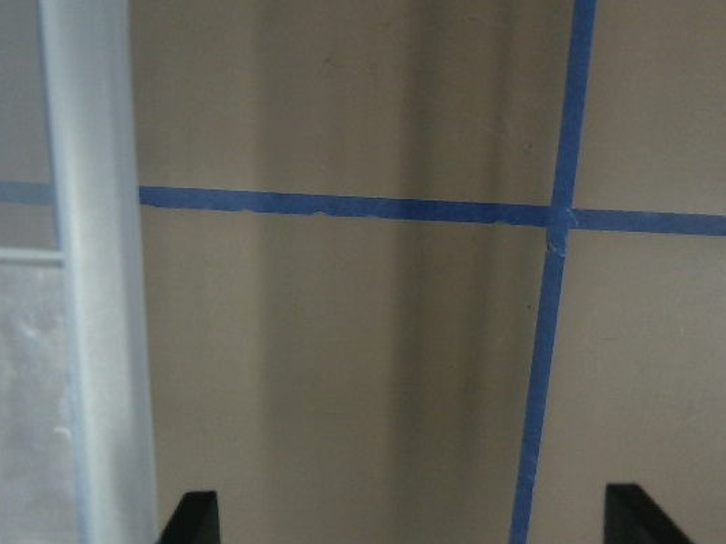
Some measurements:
Q: Tell me the distance from the viewpoint to the spot at pixel [340, 115]. A rough figure will do.
A: 30 centimeters.
Q: Range to the spot at pixel [396, 158]? A rough figure will do.
A: 30 centimeters.
Q: How much distance separates the camera from the spot at pixel [352, 220]? A rough figure will do.
A: 31 centimeters.
Q: How far is the spot at pixel [396, 158] to the spot at pixel [352, 220]? A rough figure will do.
A: 4 centimeters.
Q: Range to the spot at pixel [254, 71]? A rough figure will do.
A: 29 centimeters.
